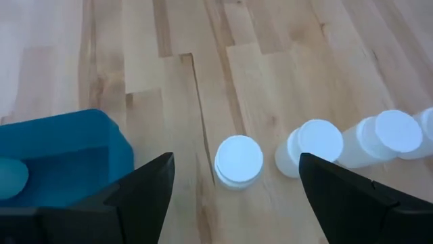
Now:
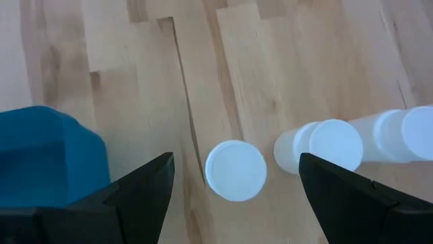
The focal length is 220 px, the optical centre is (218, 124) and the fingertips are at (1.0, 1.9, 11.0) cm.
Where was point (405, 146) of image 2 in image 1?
[382, 143]
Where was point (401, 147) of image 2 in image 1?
[377, 143]
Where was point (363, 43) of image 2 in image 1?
[348, 69]
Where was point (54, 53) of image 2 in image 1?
[100, 80]
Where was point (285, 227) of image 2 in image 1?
[287, 228]
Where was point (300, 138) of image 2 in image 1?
[292, 140]
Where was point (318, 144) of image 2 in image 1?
[305, 139]
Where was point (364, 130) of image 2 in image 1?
[349, 135]
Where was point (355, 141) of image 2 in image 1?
[335, 137]
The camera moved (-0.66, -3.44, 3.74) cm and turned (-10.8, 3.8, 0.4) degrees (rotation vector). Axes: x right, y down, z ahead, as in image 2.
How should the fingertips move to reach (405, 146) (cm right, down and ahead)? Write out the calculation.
Match in image 1: (382, 143)
Lens distortion: small
Without the rotation = (382, 143) rotated by (10.8, -3.8, -0.4) degrees = (361, 100)
Shift in y = 100 − 146 = -46 px
Pixels from centre = 100 − 124 = -24 px
Depth = (focal length × move down − pixels from centre × move ahead) ÷ shift = (220 × (-3.44) − (-24) × 3.74) ÷ (-46) = (-756.8 − (-89.76)) ÷ (-46) = -667.04 ÷ (-46) = 14.5 cm
Right of the camera ≈ 12.5 cm
Down from the camera ≈ 1.5 cm
Offset = (right, down, depth) − fingertips = (12.5, 1.5, 14.5) − (1.0, 1.9, 11.0) = (11.5, -0.4, 3.5) cm
If I closed now, would that point be between the fingertips? no
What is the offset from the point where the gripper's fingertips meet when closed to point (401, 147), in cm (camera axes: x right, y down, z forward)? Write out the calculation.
Match in image 1: (377, 143)
Lens distortion: small
Without the rotation = (377, 143) rotated by (10.8, -3.8, -0.4) degrees = (356, 100)
Shift in y = 100 − 147 = -47 px
Pixels from centre = 100 − 124 = -24 px
Depth = (focal length × move down − pixels from centre × move ahead) ÷ shift = (220 × (-3.44) − (-24) × 3.74) ÷ (-47) = (-756.8 − (-89.76)) ÷ (-47) = -667.04 ÷ (-47) = 14.2 cm
Right of the camera ≈ 12.0 cm
Down from the camera ≈ 1.5 cm
Offset = (right, down, depth) − fingertips = (12.0, 1.5, 14.2) − (1.0, 1.9, 11.0) = (11.0, -0.4, 3.2) cm
If I closed now, would that point be between the fingertips? no
